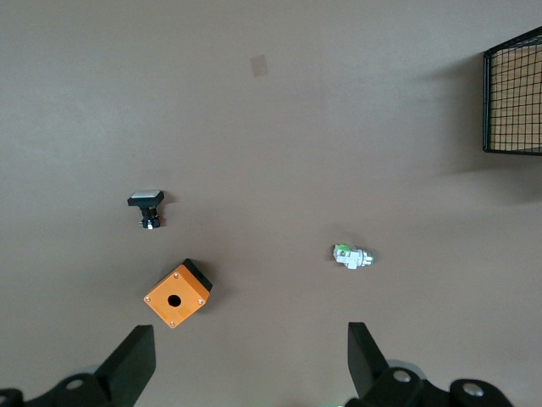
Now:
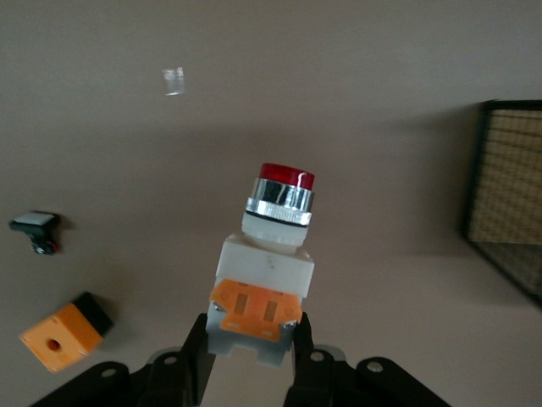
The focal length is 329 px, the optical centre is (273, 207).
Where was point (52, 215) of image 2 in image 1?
[159, 191]
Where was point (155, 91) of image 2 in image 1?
[244, 75]
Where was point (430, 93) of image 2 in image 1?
[447, 49]
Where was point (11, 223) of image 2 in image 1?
[129, 200]
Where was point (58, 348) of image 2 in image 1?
[177, 302]
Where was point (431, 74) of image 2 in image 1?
[446, 35]
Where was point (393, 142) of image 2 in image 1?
[426, 88]
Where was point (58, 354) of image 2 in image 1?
[177, 308]
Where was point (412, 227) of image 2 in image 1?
[450, 151]
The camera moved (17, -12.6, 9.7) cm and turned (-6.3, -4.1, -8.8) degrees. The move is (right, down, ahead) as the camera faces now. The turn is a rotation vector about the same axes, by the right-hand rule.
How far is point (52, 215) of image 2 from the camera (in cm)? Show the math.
In image 1: (159, 191)
Lens distortion: small
Without the rotation = (159, 191) rotated by (6.3, 4.1, 8.8) degrees = (190, 140)
Disparity in x = 190 - 52 = 138 px
Pixels from centre = 190 - 273 = -83 px
Depth = (focal length · move right - pixels from centre · move ahead) / disparity = (329 · 17 - (-83) · 9.7) / 138 = (5593 - (-805.1)) / 138 = 6398.1 / 138 = 46.4 cm
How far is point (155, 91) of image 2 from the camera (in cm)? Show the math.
In image 1: (244, 75)
Lens distortion: small
Without the rotation = (244, 75) rotated by (6.3, 4.1, 8.8) degrees = (291, 30)
Disparity in x = 291 - 155 = 136 px
Pixels from centre = 291 - 273 = 18 px
Depth = (focal length · move right - pixels from centre · move ahead) / disparity = (329 · 17 - 18 · 9.7) / 136 = (5593 - 174.6) / 136 = 5418.4 / 136 = 39.8 cm
